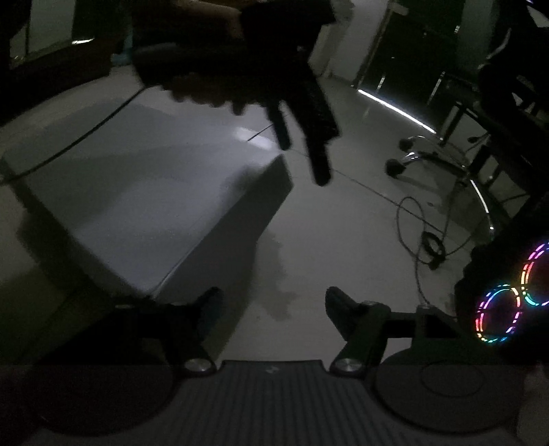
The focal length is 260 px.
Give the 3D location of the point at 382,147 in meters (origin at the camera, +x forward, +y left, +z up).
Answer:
(0.882, -0.395, 0.338)

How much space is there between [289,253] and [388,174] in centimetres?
50.4

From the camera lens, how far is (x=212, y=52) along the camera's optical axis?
0.143 m

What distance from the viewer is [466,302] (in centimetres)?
42.0

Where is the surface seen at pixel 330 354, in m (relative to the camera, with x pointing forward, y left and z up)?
(0.300, -0.066, -0.152)

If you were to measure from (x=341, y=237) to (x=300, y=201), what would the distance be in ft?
0.343

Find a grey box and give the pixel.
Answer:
(137, 206)

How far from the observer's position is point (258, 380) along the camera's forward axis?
0.170ft

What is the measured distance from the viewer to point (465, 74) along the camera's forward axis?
596mm

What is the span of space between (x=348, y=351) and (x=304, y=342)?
0.847ft

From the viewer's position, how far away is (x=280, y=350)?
0.942 ft

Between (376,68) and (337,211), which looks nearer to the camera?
(337,211)

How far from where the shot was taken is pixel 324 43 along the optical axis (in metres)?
1.395

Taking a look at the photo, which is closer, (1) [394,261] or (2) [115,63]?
(1) [394,261]

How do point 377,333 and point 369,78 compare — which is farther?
point 369,78

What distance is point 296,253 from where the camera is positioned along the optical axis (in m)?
0.398

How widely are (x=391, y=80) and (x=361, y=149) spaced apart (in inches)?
55.95

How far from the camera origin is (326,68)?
5.464 feet
